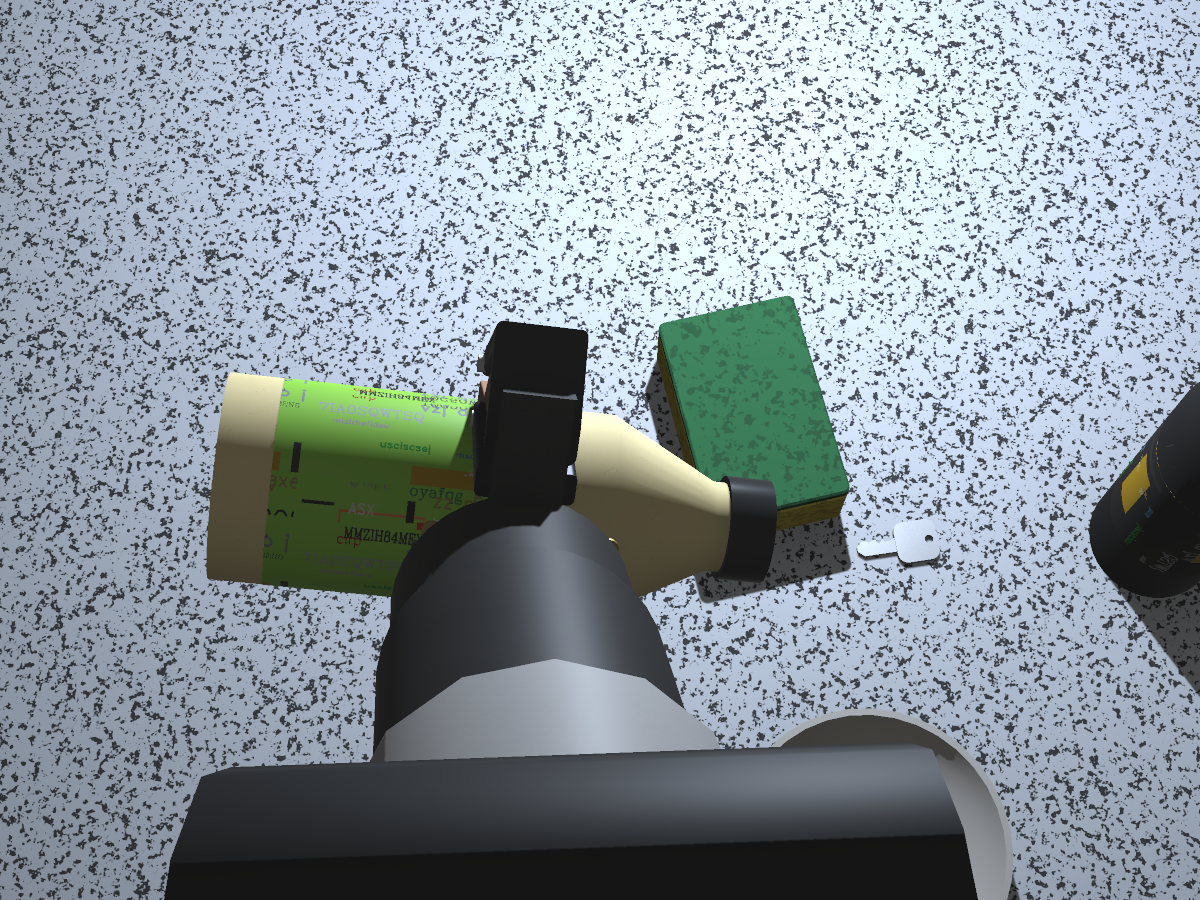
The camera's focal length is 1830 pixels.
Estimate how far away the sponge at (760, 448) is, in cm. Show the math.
Physical span ~ 10.8 cm
Opposite edges: (722, 310), (782, 529)
Apparent span = sqrt((782 - 722)**2 + (529 - 310)**2) = 227 px
Depth = focal length * physical span / apparent span = 1830 * 10.8 / 227 = 87.1 cm
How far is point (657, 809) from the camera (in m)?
0.252
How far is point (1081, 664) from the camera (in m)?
0.856
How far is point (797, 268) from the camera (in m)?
0.925
